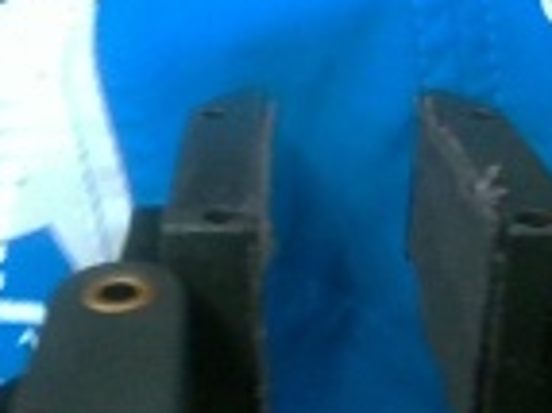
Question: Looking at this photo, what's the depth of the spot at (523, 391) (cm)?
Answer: ~8.3 centimeters

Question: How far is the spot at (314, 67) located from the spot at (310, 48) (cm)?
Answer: ~0.3 centimeters

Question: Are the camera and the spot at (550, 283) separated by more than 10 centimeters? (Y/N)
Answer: N

